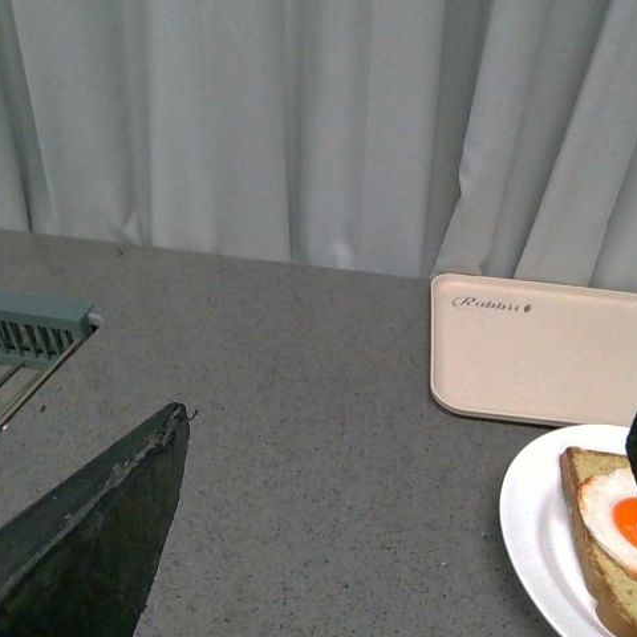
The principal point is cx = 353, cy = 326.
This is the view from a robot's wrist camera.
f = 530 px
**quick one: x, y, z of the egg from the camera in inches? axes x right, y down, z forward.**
(7.0, 5.7, 14.0)

